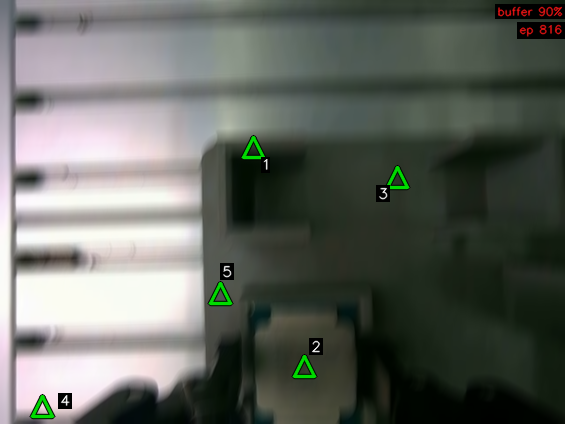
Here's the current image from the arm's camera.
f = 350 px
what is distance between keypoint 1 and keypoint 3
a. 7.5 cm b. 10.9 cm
a. 7.5 cm
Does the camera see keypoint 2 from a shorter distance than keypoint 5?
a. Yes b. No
a. Yes
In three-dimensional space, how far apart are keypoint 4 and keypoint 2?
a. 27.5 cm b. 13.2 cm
b. 13.2 cm
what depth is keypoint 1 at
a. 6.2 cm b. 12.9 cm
b. 12.9 cm
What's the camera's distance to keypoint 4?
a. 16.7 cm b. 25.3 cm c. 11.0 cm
a. 16.7 cm
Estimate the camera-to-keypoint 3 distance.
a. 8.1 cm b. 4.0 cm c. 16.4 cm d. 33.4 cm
c. 16.4 cm
